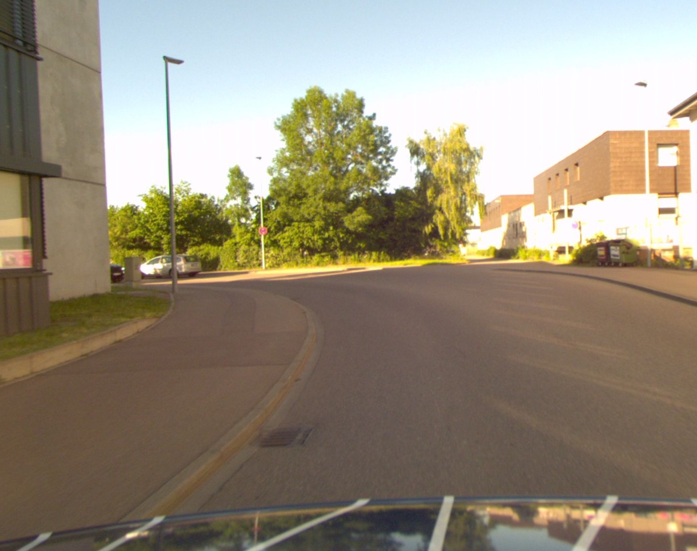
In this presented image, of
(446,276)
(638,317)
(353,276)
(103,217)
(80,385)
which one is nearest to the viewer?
(80,385)

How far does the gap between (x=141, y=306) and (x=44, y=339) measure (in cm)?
634

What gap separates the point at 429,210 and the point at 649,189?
78.1 feet

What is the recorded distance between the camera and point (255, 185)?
39.4 metres

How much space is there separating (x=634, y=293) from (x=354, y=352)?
9.46m

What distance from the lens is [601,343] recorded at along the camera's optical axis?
7.38m

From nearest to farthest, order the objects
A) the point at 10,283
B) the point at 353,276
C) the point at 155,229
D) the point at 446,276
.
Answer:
the point at 10,283 < the point at 446,276 < the point at 353,276 < the point at 155,229

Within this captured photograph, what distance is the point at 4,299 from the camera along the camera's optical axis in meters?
8.62

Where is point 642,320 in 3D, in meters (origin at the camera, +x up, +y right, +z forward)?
(-0.95, 6.09, 8.99)

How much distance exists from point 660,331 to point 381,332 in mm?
5350

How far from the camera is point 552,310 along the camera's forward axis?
36.7 ft

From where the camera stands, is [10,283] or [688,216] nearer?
[10,283]

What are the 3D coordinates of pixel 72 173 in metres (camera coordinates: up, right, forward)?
(2.97, -7.60, 15.81)

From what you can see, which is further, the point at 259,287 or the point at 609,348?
the point at 259,287

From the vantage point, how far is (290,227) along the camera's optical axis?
130ft

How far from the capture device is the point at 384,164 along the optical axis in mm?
39307

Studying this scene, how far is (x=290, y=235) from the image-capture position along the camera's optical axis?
38810 mm

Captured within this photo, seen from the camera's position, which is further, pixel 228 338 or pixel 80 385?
pixel 228 338

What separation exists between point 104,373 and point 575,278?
16.3 metres

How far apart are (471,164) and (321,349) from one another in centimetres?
3887

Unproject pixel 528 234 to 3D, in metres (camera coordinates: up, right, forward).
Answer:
(4.11, 18.50, 46.38)

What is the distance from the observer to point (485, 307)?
1256cm

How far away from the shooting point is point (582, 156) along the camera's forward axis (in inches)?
1136
